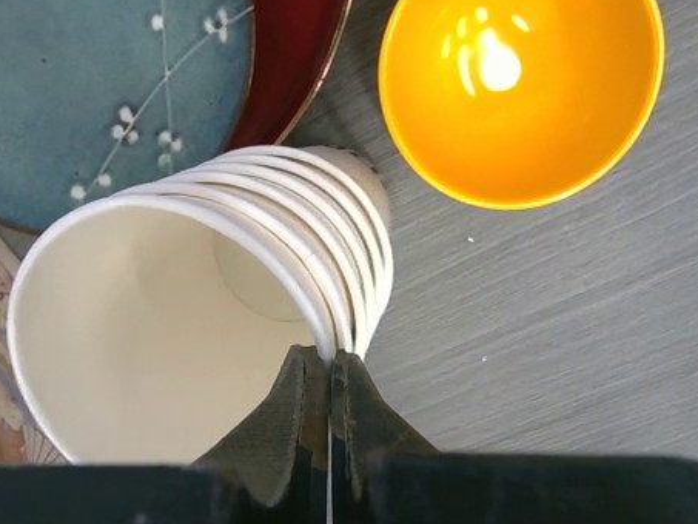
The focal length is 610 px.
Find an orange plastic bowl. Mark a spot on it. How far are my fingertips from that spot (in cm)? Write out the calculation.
Where the fingertips would meet: at (326, 356), depth ~ 14.9 cm
Orange plastic bowl: at (521, 54), depth ~ 27.0 cm
Forward = object depth - fingertip depth = 27.0 - 14.9 = 12.1 cm
Right of the fingertips ~ 8.5 cm
Down from the fingertips ~ -12.0 cm
Straight-line distance = sqrt(forward**2 + right**2 + down**2) = sqrt(12.1**2 + 8.5**2 + (-12.0)**2) = 19.0 cm
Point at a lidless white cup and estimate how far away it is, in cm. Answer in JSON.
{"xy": [148, 339], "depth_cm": 19.2}
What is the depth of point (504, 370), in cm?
35.4
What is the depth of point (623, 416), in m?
0.355
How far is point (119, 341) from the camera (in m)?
0.183
